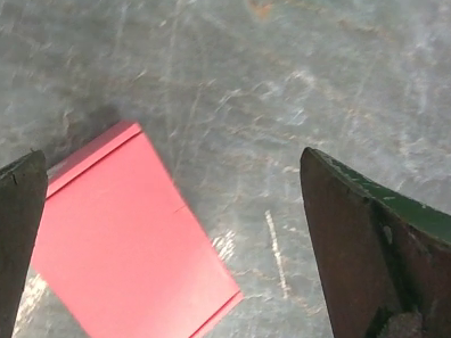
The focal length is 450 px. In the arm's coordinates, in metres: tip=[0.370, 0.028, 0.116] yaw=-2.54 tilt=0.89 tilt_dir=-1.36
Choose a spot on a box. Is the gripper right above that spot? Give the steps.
Box: at (132, 258)
Where the gripper would land: (98, 134)
Offset right in the image ~ 0.015 m
Offset up in the image ~ -0.066 m
Image right, in the arm's axes = (cos(yaw), sin(yaw)) = (cos(-2.54), sin(-2.54)) = (-0.824, -0.566)
Image up, in the arm's axes = (-sin(yaw), cos(yaw)) = (0.566, -0.824)
Move = offset right * image right + offset up * image up = 0.015 * (-0.824, -0.566) + (-0.066) * (0.566, -0.824) = (-0.050, 0.046) m
New position = tip + move = (0.370, 0.028) + (-0.050, 0.046) = (0.320, 0.074) m
Length of the move = sqrt((-0.050)**2 + 0.046**2) = 0.068 m
Lined up (within 0.02 m)? 0.068 >= 0.02, so no
